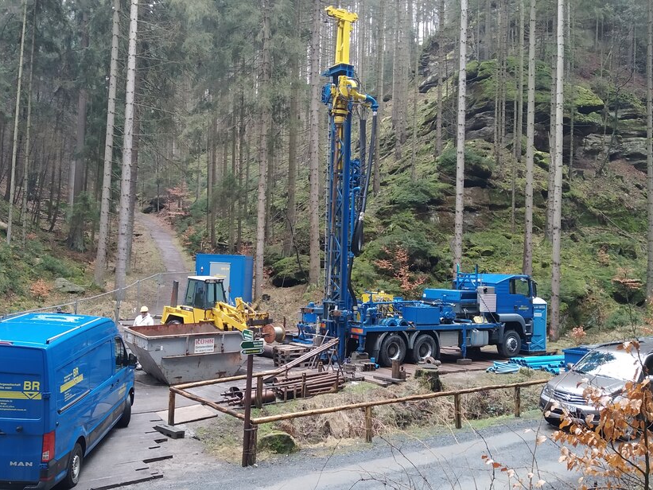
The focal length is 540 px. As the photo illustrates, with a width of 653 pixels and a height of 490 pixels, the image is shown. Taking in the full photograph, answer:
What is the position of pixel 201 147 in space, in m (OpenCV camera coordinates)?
(-10.25, -7.98, 43.50)

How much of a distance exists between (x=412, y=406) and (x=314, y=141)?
13498 mm

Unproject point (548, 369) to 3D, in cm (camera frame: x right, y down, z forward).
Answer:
(611, 344, 1529)

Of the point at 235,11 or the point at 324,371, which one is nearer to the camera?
the point at 324,371

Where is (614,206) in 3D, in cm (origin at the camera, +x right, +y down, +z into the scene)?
(1648, -221, 3199)

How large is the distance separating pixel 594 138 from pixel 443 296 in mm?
24323

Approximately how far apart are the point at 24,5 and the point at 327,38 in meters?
15.1

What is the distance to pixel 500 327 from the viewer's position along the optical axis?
58.2ft

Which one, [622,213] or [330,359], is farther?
[622,213]

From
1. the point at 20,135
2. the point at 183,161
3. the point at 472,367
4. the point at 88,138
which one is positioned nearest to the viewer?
the point at 472,367

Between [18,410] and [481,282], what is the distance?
14.9 meters

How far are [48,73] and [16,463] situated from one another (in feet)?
102

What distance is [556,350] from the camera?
18888 mm

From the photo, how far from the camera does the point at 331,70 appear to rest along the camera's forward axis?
14.5 m

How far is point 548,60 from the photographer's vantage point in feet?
123

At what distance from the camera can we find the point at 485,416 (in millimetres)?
12174

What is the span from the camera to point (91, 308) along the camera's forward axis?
2088 centimetres

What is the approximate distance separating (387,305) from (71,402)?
10519 mm

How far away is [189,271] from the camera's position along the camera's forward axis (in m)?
31.4

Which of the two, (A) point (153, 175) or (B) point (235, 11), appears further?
(A) point (153, 175)

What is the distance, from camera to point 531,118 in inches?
907

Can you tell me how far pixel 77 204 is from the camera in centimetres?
2780

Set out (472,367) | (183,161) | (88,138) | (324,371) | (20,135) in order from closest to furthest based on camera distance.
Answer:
(324,371) < (472,367) < (88,138) < (20,135) < (183,161)
